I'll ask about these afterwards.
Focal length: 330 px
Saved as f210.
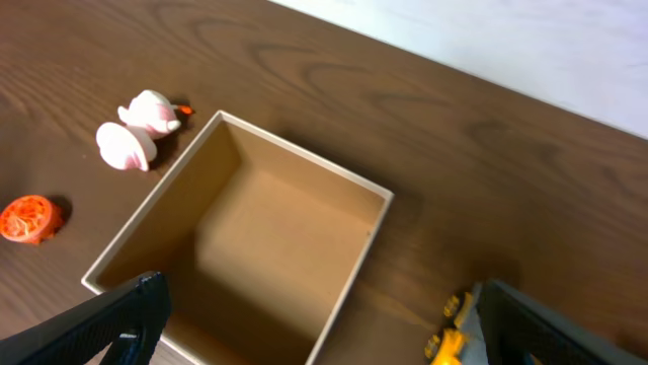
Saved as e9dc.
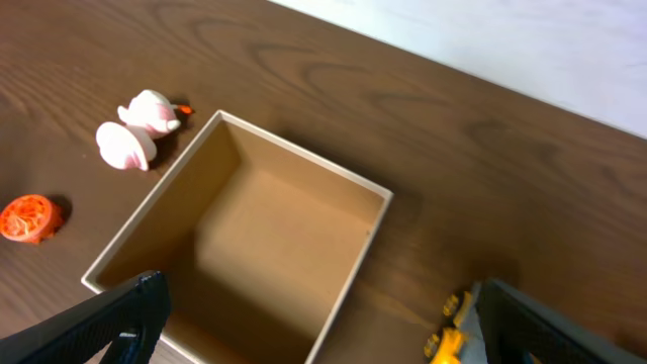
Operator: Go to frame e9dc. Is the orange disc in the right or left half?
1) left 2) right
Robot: 1
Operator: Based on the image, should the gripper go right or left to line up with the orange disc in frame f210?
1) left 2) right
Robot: 1
